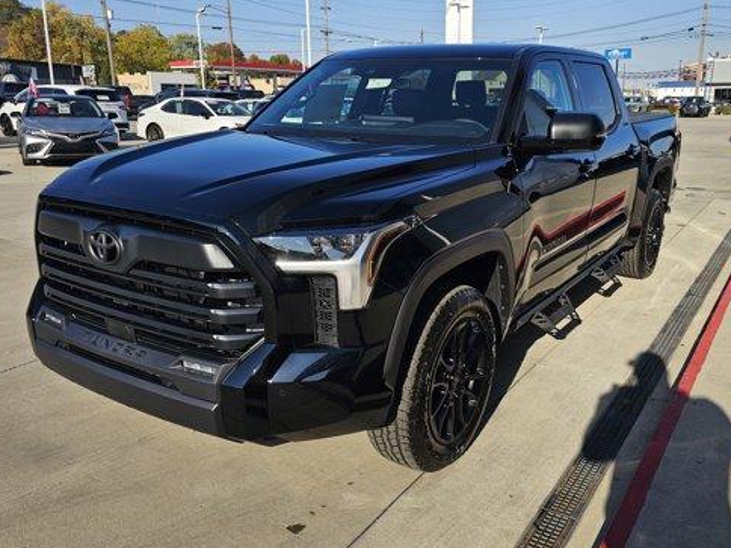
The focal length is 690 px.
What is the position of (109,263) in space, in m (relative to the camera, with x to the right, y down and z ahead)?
(-0.95, -0.04, 2.64)

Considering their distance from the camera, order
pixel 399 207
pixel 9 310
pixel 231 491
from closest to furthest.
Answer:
1. pixel 399 207
2. pixel 231 491
3. pixel 9 310

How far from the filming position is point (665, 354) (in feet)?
14.7

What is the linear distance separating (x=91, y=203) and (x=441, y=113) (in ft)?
5.91

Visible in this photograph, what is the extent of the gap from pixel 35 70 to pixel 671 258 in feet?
190

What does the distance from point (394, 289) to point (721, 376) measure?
2637 millimetres

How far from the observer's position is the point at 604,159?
450cm

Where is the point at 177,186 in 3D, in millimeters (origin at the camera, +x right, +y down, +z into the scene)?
(-694, -325, 2604)

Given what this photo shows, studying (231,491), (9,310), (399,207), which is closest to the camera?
(399,207)

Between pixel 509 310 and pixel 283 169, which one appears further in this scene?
pixel 509 310

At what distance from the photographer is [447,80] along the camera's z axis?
3.75 m

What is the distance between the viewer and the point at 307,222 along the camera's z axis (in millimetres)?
2392

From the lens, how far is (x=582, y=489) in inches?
117

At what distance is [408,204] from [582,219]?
1.99 m

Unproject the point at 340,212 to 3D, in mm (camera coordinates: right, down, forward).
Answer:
(-86, -218, 2436)

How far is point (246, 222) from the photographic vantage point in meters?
2.35

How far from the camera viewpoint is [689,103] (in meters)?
46.8

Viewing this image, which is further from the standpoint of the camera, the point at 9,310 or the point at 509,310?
the point at 9,310

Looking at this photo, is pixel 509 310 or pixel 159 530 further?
pixel 509 310

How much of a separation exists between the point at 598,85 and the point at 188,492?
3.87 m

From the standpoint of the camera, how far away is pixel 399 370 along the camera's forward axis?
264 centimetres

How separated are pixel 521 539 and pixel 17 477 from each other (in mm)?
2172

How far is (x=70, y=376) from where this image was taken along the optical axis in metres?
2.94
